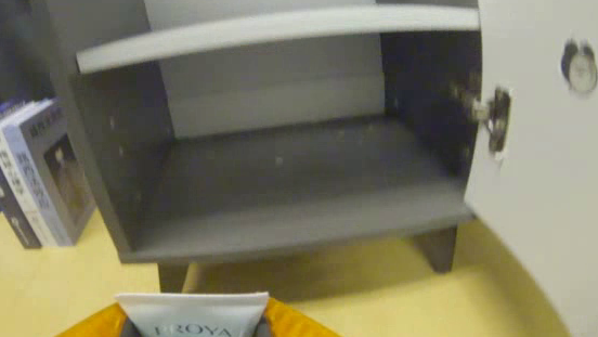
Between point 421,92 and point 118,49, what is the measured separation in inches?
13.25

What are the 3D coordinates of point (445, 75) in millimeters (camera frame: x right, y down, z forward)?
(159, -106, 337)

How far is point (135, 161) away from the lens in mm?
305

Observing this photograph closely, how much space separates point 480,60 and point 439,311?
264 millimetres

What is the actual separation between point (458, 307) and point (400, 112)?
0.990ft

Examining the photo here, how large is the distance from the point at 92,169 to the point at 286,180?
0.661ft

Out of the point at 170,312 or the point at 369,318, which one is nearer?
the point at 170,312

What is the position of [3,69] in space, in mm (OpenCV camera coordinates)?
(-585, -242, 514)

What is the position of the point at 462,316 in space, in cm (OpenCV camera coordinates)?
(17.6, 16.4, 30.2)

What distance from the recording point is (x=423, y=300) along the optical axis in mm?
329

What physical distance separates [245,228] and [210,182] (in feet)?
0.325

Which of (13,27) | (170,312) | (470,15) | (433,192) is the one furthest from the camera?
(13,27)

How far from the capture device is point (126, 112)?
29.3 centimetres

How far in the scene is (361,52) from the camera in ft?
1.647

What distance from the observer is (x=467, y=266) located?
36.4 centimetres

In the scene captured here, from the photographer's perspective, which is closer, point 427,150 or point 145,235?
point 145,235

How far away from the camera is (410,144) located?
431mm

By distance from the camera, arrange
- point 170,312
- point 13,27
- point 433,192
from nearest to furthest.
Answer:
1. point 170,312
2. point 433,192
3. point 13,27

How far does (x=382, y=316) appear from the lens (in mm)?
315

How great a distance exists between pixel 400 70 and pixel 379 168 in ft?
0.568

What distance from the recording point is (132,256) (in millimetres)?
259

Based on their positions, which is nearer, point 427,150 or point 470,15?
point 470,15

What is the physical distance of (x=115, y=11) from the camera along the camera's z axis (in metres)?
0.298
